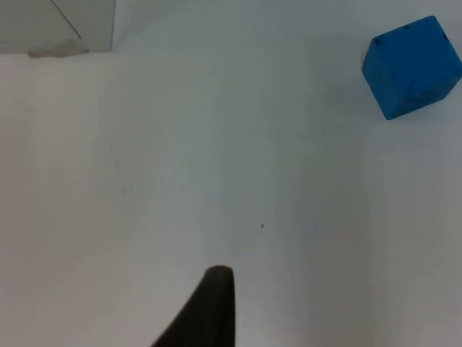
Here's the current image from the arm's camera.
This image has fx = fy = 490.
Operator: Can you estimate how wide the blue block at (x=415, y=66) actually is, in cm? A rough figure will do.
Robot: Roughly 7cm.
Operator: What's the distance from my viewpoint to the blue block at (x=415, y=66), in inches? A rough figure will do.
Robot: 14in.
